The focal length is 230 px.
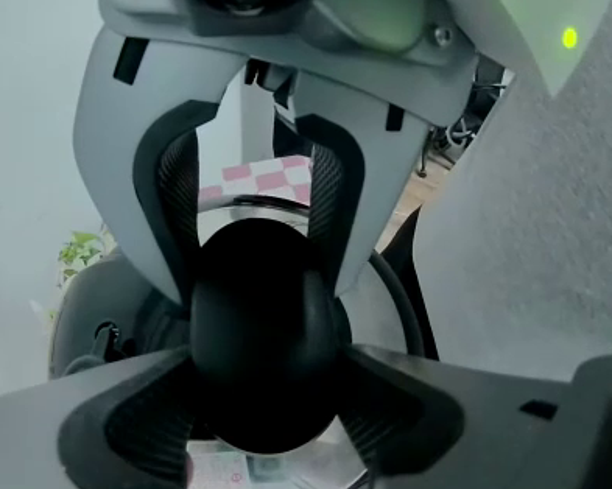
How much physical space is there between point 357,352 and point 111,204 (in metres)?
0.113

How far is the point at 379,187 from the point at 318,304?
5.5 centimetres

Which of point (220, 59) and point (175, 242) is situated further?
point (175, 242)

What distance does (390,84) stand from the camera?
71mm

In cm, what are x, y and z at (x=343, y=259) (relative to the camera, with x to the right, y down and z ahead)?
(1.8, 0.7, 11.6)

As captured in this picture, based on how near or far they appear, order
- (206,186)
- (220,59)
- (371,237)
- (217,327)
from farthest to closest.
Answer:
(206,186) → (371,237) → (217,327) → (220,59)

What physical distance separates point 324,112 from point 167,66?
5.4 centimetres

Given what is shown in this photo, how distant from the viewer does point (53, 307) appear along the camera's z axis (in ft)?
0.778

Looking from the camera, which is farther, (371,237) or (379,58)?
(371,237)

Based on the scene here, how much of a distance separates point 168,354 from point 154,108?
3.34 inches

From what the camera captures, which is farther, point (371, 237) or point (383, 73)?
point (371, 237)

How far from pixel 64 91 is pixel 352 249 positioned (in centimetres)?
66.2

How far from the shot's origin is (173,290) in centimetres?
10.1

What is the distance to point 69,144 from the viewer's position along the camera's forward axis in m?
0.355

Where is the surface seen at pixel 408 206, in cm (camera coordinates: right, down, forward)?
(73.2, -26.3, 163.4)

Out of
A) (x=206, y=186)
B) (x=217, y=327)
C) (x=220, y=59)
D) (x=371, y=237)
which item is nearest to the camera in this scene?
(x=220, y=59)

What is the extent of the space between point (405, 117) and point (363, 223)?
0.157 ft

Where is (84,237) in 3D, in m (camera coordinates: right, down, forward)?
(-0.365, -0.008, 0.286)

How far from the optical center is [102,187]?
68 millimetres

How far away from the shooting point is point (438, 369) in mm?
60

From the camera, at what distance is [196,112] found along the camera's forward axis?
0.066 meters

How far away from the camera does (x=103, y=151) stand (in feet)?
0.200

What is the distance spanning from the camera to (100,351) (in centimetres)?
7.4
